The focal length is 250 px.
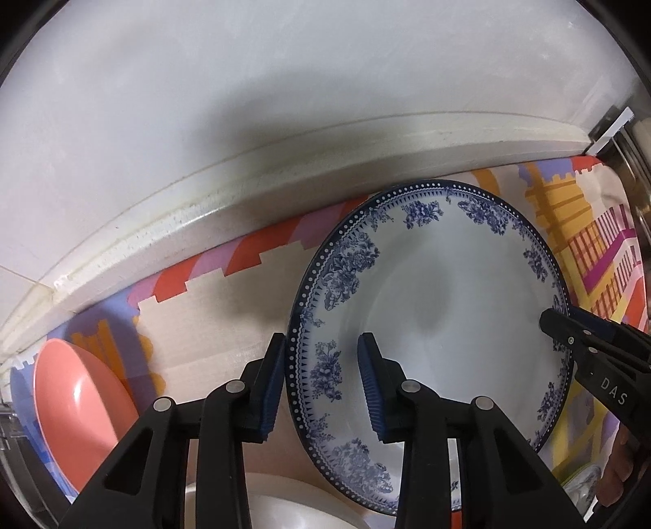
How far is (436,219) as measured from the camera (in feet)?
0.462

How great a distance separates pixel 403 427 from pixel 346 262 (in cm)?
8.6

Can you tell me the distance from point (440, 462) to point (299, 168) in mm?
140

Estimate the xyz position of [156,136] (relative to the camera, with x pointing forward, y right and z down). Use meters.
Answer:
(0.076, -0.070, -0.059)

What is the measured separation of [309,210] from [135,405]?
0.613ft

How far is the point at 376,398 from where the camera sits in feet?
0.252

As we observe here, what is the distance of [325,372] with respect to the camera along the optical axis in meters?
0.118

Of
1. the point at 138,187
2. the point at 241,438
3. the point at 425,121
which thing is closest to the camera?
the point at 241,438

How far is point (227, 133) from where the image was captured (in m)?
0.094

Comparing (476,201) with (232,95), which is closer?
(232,95)

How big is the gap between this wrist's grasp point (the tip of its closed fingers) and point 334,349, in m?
0.010

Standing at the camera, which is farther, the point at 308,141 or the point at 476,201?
the point at 476,201

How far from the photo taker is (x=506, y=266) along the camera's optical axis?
0.465 ft

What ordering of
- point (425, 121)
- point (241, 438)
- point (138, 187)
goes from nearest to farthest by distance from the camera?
point (241, 438)
point (138, 187)
point (425, 121)

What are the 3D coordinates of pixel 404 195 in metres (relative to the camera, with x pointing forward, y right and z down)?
(0.138, 0.049, -0.048)

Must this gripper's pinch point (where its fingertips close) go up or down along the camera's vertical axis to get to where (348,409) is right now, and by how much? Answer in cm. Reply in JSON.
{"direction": "down", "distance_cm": 3.4}

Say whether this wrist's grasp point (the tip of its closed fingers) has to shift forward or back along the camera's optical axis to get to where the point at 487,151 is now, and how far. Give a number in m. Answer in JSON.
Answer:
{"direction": "forward", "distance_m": 0.019}

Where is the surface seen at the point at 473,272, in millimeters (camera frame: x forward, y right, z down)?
(142, 98, -2)

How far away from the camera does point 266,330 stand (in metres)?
0.138

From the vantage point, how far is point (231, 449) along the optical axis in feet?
0.167

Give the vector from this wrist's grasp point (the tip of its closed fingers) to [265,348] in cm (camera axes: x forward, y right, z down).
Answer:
(0.6, -3.2, 0.6)

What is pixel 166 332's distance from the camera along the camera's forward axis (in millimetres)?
136

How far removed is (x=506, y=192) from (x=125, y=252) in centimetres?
28.7

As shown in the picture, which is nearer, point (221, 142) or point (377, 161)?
point (221, 142)

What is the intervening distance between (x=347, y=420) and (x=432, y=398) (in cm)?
6.3

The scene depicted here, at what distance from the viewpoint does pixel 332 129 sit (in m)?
0.115

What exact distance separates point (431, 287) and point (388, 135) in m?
0.094
